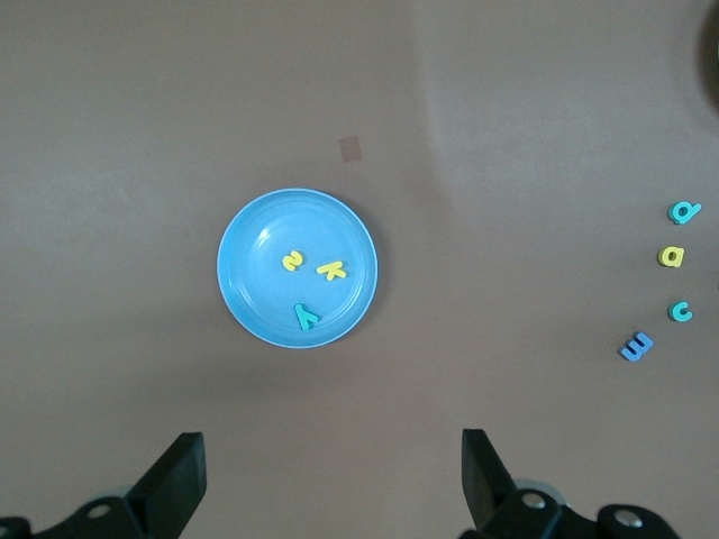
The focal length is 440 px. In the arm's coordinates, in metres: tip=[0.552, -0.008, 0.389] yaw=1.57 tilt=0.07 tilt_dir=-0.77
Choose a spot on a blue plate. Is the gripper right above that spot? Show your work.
Blue plate: pixel (303, 308)
Going straight down, the gripper lands at: (369, 283)
Error right in the picture ≈ -0.084 m
Error up in the picture ≈ -0.033 m
Picture right, in the arm's axes = (cos(yaw), sin(yaw)) = (cos(1.57), sin(1.57)) = (0.001, 1.000)
Picture up, in the arm's axes = (-sin(yaw), cos(yaw)) = (-1.000, 0.001)
Move = error right × picture right + error up × picture up = -0.084 × (0.001, 1.000) + (-0.033) × (-1.000, 0.001) = (0.033, -0.084) m
New position = tip + move = (0.552, -0.008) + (0.033, -0.084) = (0.585, -0.092) m
Length of the move = √(0.033² + (-0.084)²) = 0.090 m
Lined up (within 0.02 m)? 0.090 ≥ 0.02, so no
